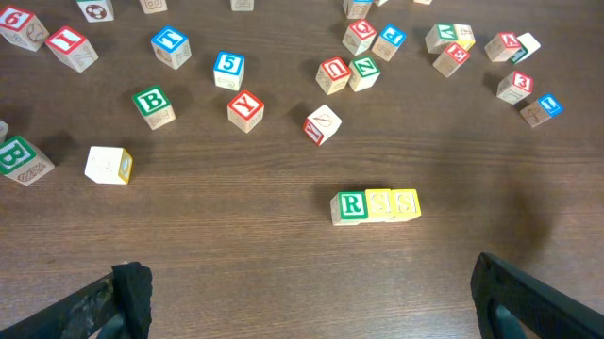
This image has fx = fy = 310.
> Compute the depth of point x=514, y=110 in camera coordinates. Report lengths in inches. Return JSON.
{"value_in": 17.9}
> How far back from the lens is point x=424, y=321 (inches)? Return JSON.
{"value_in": 12.7}
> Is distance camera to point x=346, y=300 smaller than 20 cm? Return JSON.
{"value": false}
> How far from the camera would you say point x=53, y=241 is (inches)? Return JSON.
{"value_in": 11.3}
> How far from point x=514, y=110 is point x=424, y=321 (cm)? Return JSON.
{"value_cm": 34.1}
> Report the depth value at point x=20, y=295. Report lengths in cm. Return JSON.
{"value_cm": 27.0}
